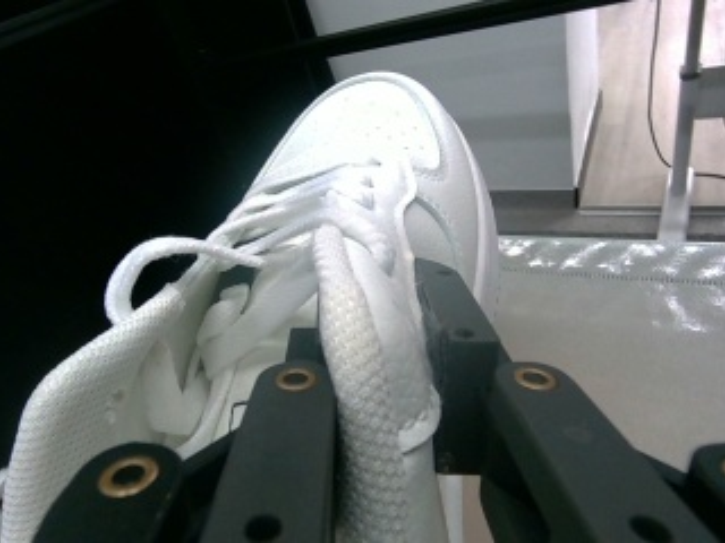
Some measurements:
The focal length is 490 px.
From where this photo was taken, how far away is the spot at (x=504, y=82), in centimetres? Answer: I'd say 147.5 cm.
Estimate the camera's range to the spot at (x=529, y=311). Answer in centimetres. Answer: About 26.5 cm.
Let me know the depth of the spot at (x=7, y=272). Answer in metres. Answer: Estimated at 0.948 m.
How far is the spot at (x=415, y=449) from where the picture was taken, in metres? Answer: 0.074 m from the camera.
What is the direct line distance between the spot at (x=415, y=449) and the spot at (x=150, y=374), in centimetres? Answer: I'd say 6.1 cm.
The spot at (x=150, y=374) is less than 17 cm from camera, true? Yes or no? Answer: yes
